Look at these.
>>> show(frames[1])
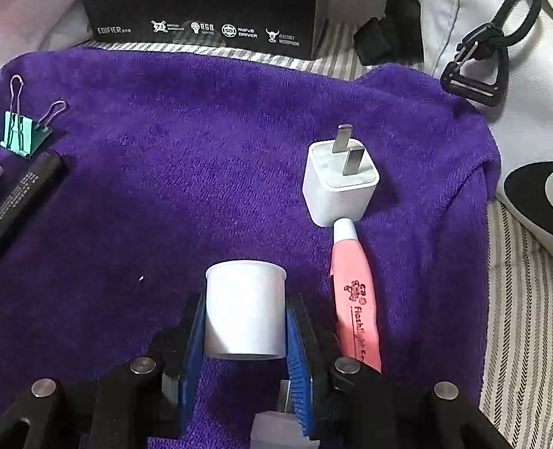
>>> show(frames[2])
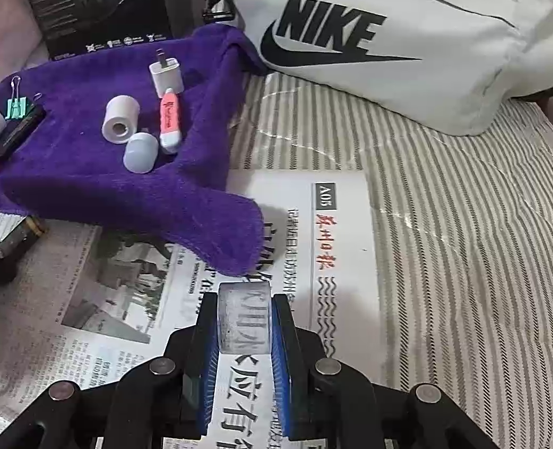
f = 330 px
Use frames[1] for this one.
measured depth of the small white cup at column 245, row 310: 10.1 centimetres
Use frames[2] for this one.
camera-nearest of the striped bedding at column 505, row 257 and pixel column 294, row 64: The striped bedding at column 505, row 257
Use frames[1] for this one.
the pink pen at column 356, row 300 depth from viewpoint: 11.9 centimetres
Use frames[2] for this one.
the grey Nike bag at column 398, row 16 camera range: 19.1 centimetres
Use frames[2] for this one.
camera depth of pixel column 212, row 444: 11.7 centimetres
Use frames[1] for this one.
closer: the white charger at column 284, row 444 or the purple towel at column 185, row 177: The white charger
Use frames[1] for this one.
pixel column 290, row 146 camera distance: 17.0 centimetres
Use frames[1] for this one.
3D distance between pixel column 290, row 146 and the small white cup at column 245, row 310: 9.9 centimetres
